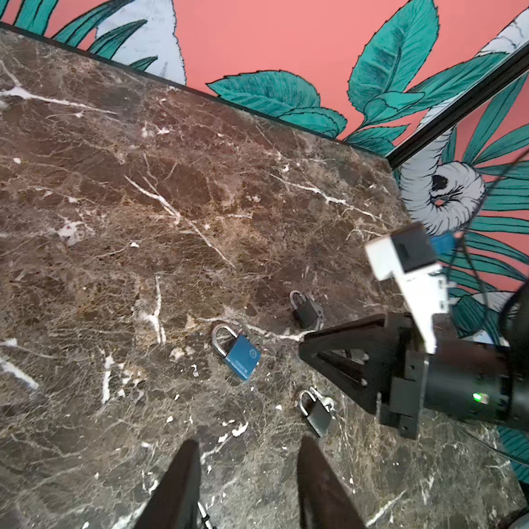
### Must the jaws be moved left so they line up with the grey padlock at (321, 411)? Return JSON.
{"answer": false}

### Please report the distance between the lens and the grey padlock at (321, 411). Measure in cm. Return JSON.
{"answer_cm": 39.2}

